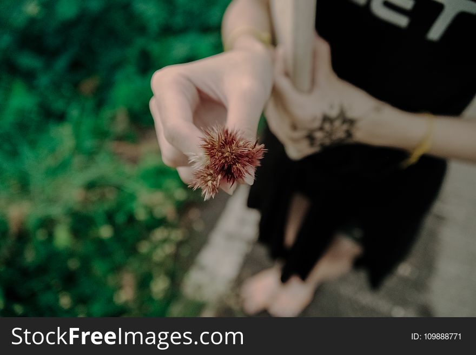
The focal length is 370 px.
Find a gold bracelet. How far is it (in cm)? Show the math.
Position in the image: (421, 145)
Opposite edges: (405, 168), (434, 119)
Size in pixels = sqrt((434 - 405)**2 + (168 - 119)**2) = 57 px
Physical size ~ 6.7 cm
Depth = focal length * physical size / size in pixels = 370 * 6.7 / 57 = 43.5 cm
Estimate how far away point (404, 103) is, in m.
0.442
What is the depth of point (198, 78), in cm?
32.3
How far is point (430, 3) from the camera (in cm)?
36.5
